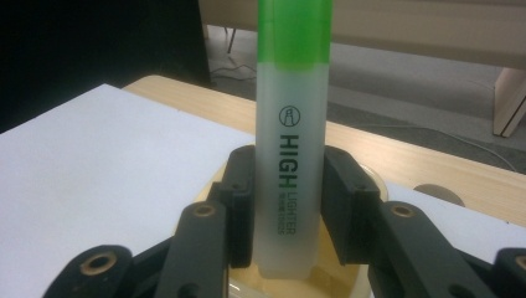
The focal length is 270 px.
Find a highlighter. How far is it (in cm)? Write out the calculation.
Location: (294, 20)
Opposite edges: (255, 138), (324, 139)
Size in the image = sqrt((324 - 255)^2 + (139 - 138)^2) = 69 px
Actual size: about 2.2 cm
Depth = focal length * actual size / size in the image = 270 * 2.2 / 69 = 8.6 cm
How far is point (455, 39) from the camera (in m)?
1.219
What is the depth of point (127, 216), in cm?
26.3
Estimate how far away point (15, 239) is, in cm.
25.1
